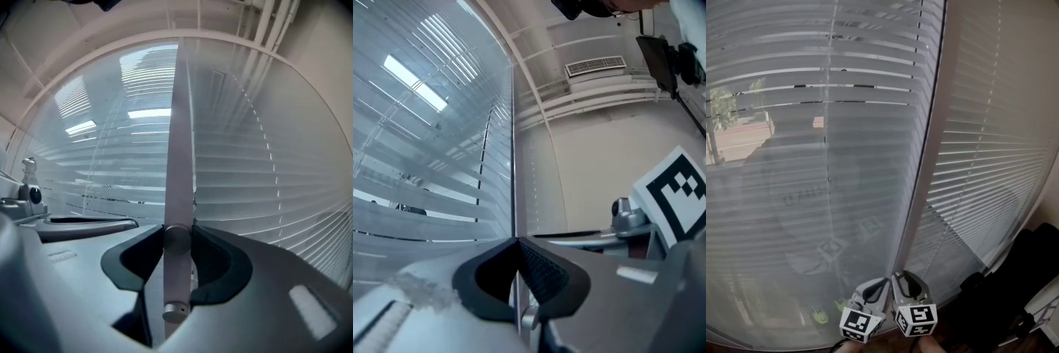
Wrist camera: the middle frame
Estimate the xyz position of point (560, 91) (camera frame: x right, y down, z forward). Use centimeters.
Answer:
(55.6, -142.5, 163.8)

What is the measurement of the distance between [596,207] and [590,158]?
0.66 m

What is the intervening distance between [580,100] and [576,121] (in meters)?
0.41

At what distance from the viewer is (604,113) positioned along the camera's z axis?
1.70 metres

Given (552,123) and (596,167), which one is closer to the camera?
(596,167)

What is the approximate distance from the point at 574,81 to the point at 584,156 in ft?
3.52

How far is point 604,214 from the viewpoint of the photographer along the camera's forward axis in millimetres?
1179

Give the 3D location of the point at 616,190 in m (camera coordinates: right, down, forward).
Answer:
(1.079, 0.166, 1.233)

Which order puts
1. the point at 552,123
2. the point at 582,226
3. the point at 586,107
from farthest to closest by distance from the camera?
the point at 552,123
the point at 586,107
the point at 582,226

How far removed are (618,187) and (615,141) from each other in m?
0.70

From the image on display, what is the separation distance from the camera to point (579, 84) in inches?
50.09

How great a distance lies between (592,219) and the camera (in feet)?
3.93

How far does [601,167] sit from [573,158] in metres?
0.39

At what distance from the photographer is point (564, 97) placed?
4.444ft

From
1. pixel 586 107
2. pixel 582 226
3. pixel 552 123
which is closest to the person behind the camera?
pixel 582 226

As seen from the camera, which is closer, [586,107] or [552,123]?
[586,107]

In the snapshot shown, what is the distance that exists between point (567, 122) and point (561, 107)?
0.43 m

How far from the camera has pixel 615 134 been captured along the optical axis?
150.6 centimetres

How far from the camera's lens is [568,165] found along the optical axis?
1.54 meters

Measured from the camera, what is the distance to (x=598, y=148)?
1.51 m

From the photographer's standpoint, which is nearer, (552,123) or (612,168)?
(612,168)

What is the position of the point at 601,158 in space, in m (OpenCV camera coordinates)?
(0.995, -0.240, 1.436)

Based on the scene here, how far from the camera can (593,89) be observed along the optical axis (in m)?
1.27
